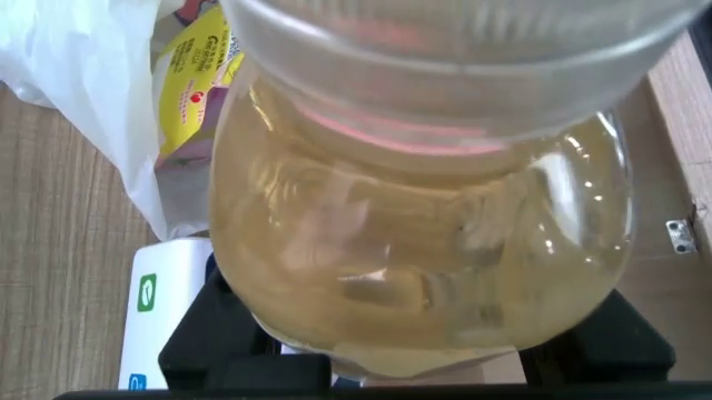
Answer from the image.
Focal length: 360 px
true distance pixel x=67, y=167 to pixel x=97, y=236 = 4 cm.
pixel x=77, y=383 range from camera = 17 cm.
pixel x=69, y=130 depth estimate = 19 cm.
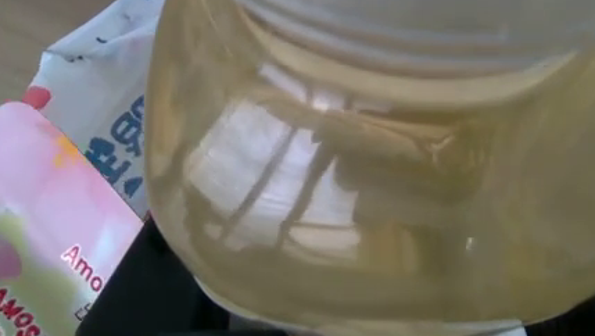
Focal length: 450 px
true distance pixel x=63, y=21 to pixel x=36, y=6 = 4 cm.
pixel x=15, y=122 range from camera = 19 cm.
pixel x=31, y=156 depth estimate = 19 cm.
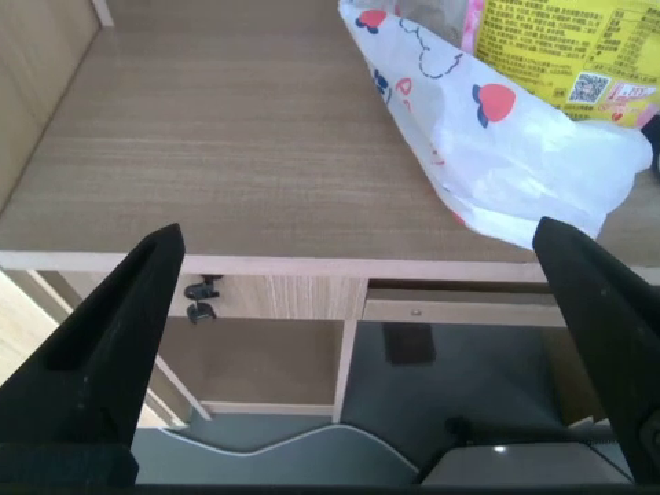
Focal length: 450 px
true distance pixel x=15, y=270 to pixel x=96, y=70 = 23 cm.
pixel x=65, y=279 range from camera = 40 cm.
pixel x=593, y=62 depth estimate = 33 cm.
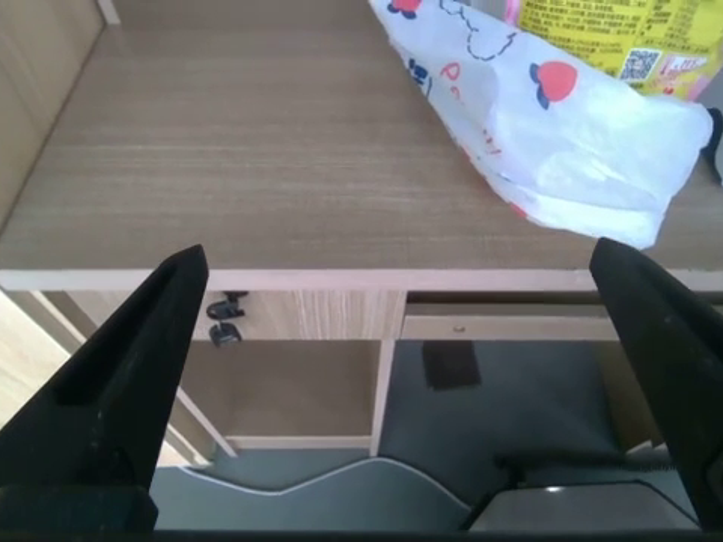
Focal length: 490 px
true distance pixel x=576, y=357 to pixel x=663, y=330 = 105 cm.
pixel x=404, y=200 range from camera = 39 cm.
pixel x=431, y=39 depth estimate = 35 cm.
